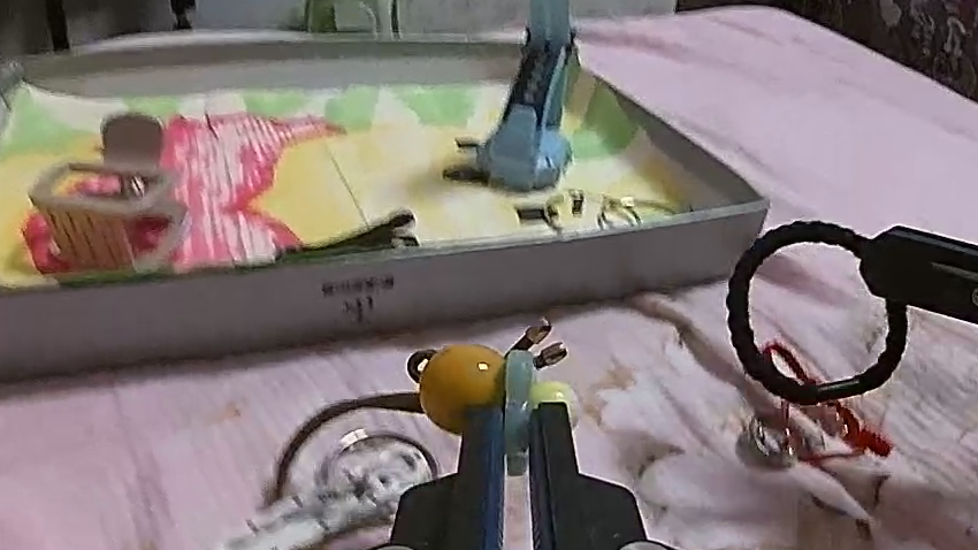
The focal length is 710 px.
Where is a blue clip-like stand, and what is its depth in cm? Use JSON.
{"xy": [536, 122], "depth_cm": 33.2}
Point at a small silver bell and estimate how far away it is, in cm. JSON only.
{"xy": [801, 427], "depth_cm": 21.4}
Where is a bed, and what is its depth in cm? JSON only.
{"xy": [755, 88], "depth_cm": 52.9}
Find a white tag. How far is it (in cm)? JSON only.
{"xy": [341, 479], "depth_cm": 17.0}
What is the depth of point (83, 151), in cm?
31.4
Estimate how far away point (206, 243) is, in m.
0.266
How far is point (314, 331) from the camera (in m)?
0.221
